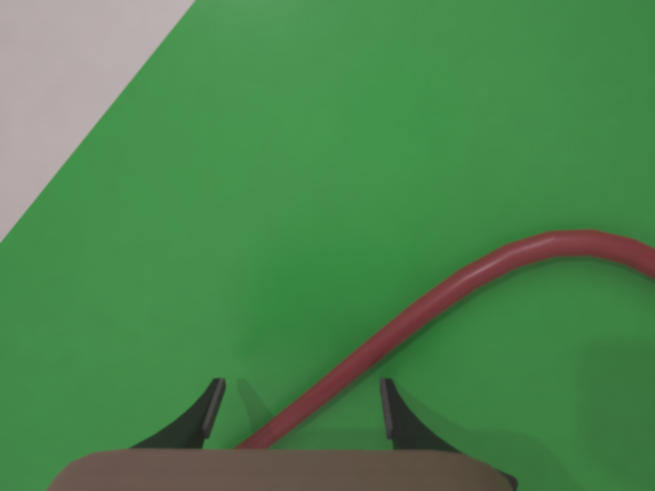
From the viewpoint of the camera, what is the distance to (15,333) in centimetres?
14.4

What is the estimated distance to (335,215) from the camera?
0.369 ft

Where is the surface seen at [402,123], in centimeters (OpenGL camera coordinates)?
(1.8, 3.0, -10.2)

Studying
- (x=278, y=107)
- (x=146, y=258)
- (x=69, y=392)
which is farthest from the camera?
(x=69, y=392)

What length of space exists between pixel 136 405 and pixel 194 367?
30 millimetres

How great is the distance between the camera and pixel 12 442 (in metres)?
0.162

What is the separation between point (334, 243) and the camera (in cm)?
11.5

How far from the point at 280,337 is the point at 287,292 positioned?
0.61 inches

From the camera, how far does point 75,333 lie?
0.459ft

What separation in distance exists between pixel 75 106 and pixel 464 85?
103 mm

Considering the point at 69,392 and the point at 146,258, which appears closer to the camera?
the point at 146,258

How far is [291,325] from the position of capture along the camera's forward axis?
4.93 inches

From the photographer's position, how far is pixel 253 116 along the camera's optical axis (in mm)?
108

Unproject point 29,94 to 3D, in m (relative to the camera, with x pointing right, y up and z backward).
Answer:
(-0.083, 0.042, -0.116)

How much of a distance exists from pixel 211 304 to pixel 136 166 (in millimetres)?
45

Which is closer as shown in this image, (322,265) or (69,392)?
(322,265)

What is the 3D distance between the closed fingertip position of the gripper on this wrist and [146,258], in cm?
6.0

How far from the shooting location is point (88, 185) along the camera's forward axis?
122 millimetres

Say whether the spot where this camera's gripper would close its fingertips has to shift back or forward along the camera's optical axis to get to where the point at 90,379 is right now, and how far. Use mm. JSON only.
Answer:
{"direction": "forward", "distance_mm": 20}

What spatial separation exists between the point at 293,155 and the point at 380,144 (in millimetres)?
23

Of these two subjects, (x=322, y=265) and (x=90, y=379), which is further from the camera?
(x=90, y=379)

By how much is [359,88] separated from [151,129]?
0.057 metres

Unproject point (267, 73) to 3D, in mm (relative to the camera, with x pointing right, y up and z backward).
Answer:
(-15, 43, -104)

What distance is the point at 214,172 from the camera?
11.4 centimetres

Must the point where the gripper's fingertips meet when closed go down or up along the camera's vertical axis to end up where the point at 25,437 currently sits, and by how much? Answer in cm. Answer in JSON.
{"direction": "down", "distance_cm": 3.3}

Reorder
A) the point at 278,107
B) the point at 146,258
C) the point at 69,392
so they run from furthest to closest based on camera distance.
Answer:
the point at 69,392
the point at 146,258
the point at 278,107

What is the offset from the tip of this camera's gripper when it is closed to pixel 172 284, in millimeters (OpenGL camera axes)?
(-40, 29, -2)
